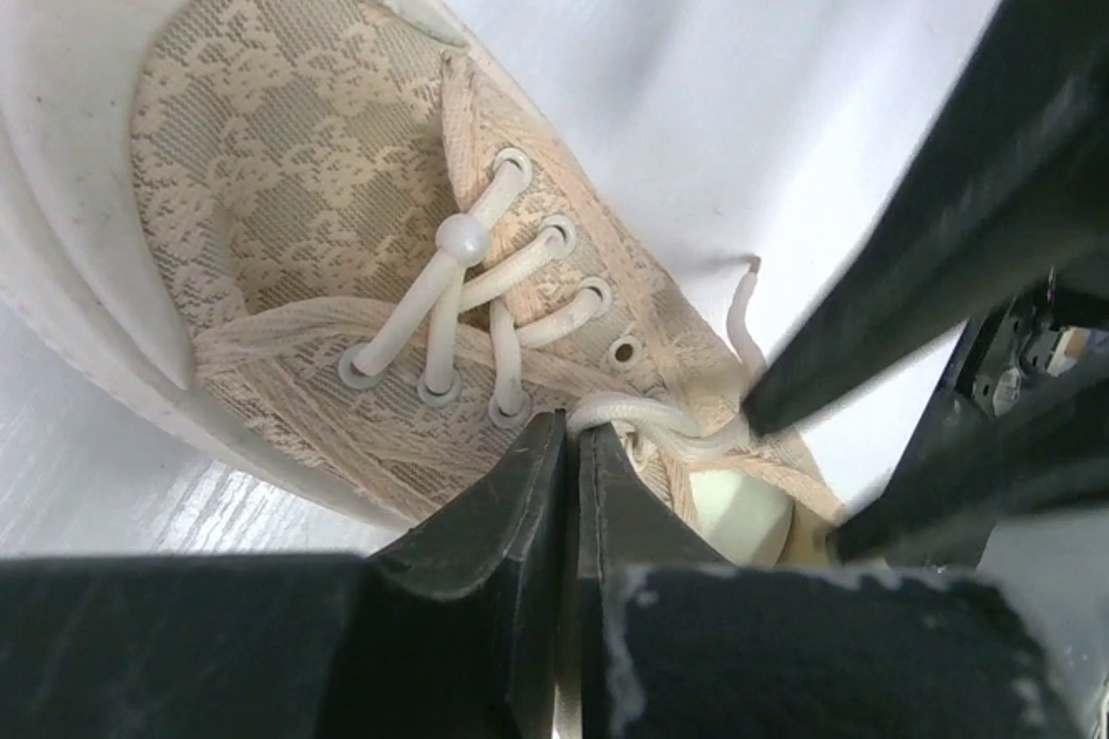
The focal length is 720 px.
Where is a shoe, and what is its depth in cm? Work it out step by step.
Location: (263, 191)
Edge pixels: (191, 444), (507, 76)
Apparent span = √((507 − 191)² + (444 − 76)²) = 485 px
Real span ≈ 9.0 cm
Distance = focal length × real span / apparent span = 720 × 9.0 / 485 = 13.4 cm
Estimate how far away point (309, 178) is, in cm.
13.2
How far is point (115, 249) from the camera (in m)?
0.104
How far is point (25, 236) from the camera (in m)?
0.102
